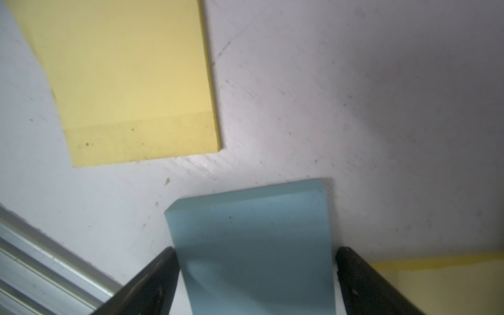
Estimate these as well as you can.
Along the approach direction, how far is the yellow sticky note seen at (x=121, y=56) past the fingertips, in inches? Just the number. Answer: 1.1
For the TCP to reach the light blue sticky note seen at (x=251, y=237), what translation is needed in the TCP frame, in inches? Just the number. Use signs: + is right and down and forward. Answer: [-0.1, -0.7, -0.1]
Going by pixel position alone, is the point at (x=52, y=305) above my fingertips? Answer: no
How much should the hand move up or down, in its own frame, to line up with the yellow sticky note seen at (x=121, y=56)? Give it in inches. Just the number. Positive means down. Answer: -3.5
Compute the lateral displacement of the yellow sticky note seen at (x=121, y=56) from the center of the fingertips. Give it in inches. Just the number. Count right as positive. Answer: -2.4
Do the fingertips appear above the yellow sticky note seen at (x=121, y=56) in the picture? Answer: no
